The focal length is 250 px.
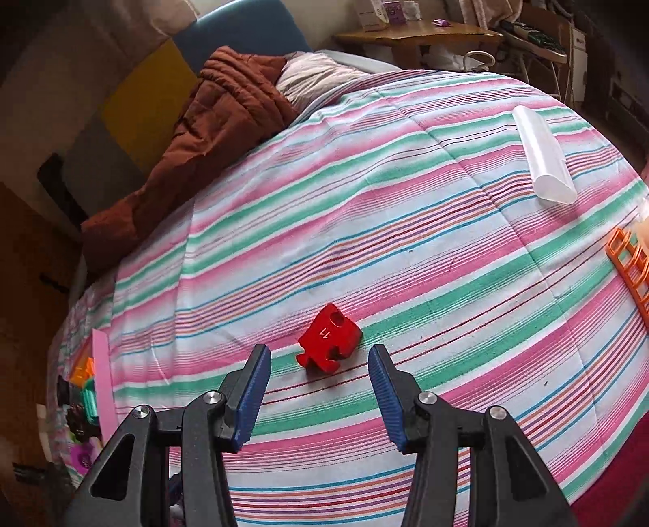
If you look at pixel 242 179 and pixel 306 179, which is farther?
pixel 242 179

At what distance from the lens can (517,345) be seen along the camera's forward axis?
4.82 inches

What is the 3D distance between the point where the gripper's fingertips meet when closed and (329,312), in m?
0.045

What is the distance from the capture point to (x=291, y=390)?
0.168 metres

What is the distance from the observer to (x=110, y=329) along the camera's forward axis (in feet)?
0.961

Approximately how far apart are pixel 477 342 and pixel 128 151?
3.488 feet

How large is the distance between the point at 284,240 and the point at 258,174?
0.126 m

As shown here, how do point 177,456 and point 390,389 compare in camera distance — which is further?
point 177,456

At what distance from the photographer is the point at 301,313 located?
194mm

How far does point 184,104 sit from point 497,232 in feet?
2.088

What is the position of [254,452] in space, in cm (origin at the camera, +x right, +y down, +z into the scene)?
(-4.9, 12.9, 15.3)

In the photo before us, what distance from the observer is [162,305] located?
0.259 m

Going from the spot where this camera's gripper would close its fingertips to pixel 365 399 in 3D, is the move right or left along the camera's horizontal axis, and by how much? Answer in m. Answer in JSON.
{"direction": "right", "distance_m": 0.029}

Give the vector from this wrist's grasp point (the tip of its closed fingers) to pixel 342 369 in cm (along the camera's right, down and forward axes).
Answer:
(1.5, 2.2, 3.4)

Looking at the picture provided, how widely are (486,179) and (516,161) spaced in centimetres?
5.6

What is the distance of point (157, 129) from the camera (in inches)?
23.70

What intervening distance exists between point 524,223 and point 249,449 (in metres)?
0.287

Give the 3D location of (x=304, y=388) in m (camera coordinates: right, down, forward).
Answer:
(-0.010, 0.075, 0.166)

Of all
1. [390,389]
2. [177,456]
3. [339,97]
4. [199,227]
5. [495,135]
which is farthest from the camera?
[339,97]

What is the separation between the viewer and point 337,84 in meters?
0.339

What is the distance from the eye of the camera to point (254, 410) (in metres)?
0.080

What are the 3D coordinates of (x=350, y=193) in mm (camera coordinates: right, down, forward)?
(31, -86, 229)

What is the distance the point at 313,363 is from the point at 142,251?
353 millimetres

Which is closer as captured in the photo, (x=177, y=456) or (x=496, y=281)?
(x=496, y=281)

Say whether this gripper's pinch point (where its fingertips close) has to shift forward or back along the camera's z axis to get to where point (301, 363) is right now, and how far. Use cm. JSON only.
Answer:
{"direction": "forward", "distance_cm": 3.1}

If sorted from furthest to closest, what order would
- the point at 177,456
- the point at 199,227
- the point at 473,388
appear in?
1. the point at 199,227
2. the point at 177,456
3. the point at 473,388

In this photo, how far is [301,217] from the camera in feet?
0.781
